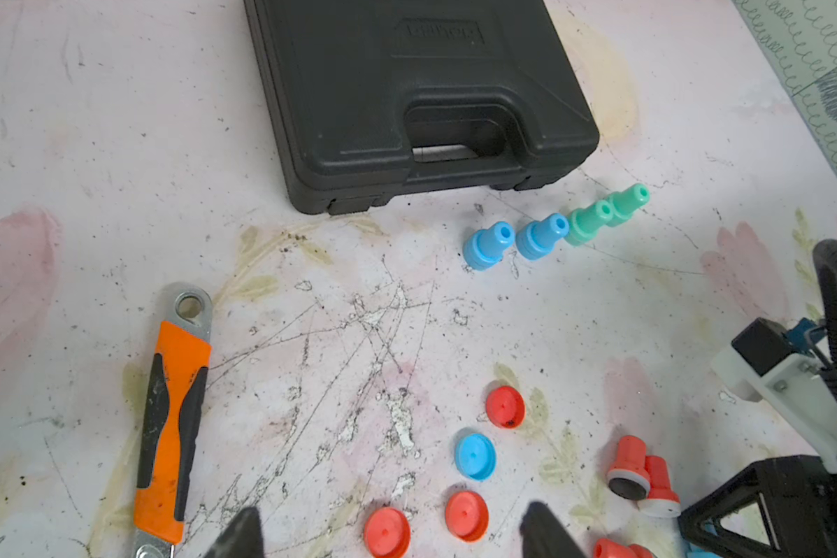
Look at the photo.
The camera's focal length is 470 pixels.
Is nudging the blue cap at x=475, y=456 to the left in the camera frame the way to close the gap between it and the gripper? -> yes
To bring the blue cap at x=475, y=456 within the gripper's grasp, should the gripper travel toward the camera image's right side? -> yes
